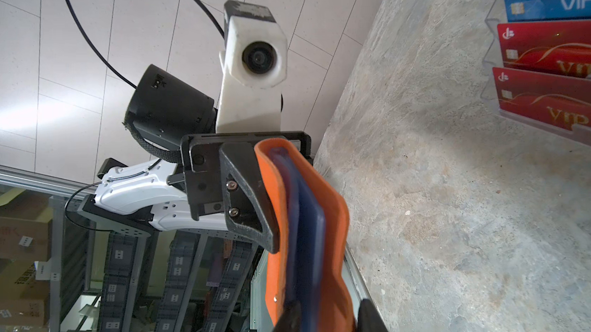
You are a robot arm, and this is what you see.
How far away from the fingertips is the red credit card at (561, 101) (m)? 0.231 metres
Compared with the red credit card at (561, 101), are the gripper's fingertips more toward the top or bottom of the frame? bottom
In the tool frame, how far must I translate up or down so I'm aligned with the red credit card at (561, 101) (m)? up by 0.054 metres
